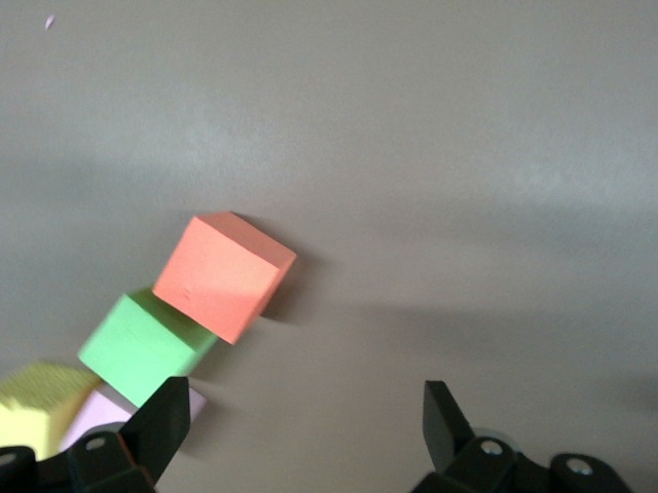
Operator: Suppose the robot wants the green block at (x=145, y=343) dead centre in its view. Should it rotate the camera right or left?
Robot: left
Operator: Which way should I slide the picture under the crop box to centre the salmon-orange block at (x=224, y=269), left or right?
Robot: right
